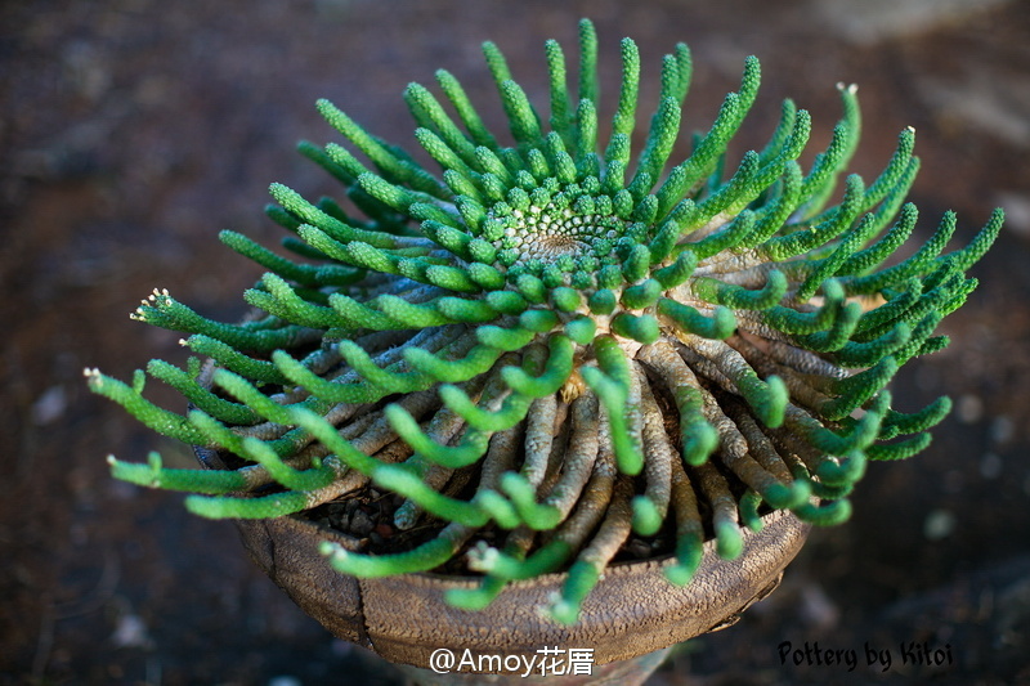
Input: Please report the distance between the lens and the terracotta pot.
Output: roughly 361 mm
